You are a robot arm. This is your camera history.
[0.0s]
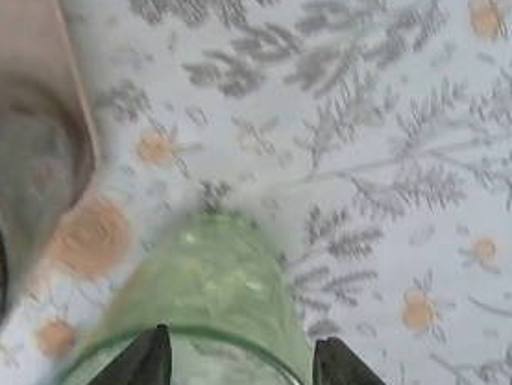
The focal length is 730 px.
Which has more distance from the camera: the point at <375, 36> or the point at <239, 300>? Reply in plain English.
Of the point at <239, 300> and the point at <375, 36>, the one sitting further away is the point at <375, 36>.
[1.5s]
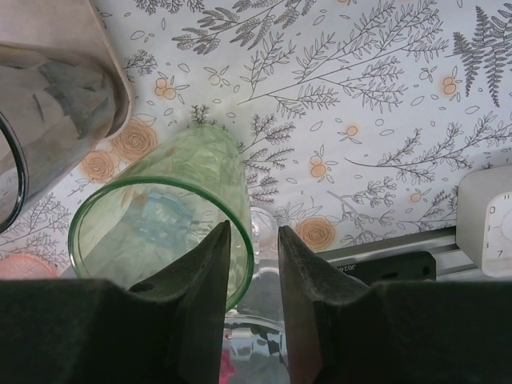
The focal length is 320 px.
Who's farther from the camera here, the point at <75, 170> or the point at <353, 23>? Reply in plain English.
Of the point at <75, 170> and the point at <353, 23>, the one with the larger depth is the point at <75, 170>.
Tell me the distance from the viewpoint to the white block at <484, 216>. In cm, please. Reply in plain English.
From the lens, the white block at <484, 216> is about 24.8 cm away.
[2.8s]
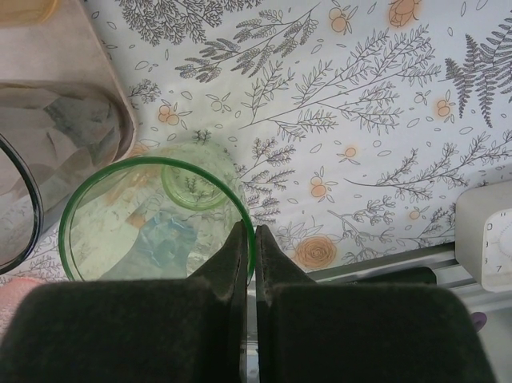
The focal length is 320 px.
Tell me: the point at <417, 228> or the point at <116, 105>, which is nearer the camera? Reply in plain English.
Weighing the point at <417, 228> against the point at <116, 105> for camera distance, the nearer is the point at <116, 105>.
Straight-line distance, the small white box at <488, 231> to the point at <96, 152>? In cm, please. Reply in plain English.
The small white box at <488, 231> and the point at <96, 152> are 30.6 cm apart.
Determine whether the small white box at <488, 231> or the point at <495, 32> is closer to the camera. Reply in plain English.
The small white box at <488, 231> and the point at <495, 32> differ in depth, and the closer of them is the point at <495, 32>.
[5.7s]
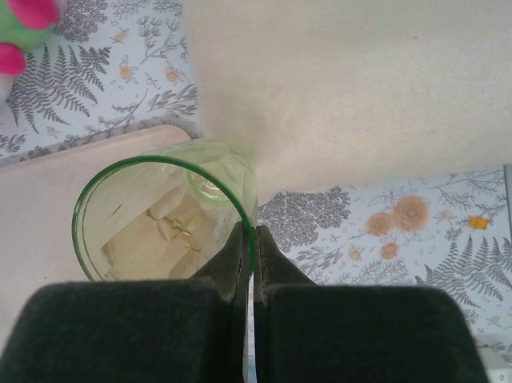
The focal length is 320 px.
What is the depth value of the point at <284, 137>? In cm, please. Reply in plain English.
The point at <284, 137> is at a depth of 27.6 cm.
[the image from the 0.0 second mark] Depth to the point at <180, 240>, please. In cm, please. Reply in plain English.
From where the picture was taken, the point at <180, 240> is about 30.1 cm away.
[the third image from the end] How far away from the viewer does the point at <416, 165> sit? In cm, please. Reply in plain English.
The estimated depth of the point at <416, 165> from the camera is 26.8 cm.
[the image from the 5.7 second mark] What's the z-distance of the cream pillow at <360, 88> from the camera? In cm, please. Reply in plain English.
Looking through the camera, the cream pillow at <360, 88> is about 25.7 cm away.
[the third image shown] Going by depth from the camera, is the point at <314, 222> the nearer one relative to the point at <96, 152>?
no
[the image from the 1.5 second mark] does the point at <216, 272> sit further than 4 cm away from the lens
yes
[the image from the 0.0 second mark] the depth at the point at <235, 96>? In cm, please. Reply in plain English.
As far as I can tell, the point at <235, 96> is 30.9 cm from the camera.
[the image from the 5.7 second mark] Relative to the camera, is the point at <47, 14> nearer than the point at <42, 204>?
yes
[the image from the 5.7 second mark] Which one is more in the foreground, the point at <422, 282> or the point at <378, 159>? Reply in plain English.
From the camera's viewpoint, the closer of the point at <422, 282> and the point at <378, 159> is the point at <378, 159>.
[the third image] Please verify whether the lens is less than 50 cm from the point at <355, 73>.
yes
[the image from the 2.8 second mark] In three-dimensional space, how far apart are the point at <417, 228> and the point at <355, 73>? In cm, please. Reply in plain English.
The 3D distance between the point at <417, 228> and the point at <355, 73> comes to 15.7 cm.
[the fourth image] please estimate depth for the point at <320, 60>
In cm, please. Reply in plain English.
The estimated depth of the point at <320, 60> from the camera is 25.6 cm.
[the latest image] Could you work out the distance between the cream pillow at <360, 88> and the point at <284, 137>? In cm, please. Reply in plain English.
distance from the cream pillow at <360, 88> to the point at <284, 137> is roughly 7.4 cm
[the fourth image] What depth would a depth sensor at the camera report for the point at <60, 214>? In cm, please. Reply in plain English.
The point at <60, 214> appears at a camera distance of 41.4 cm.
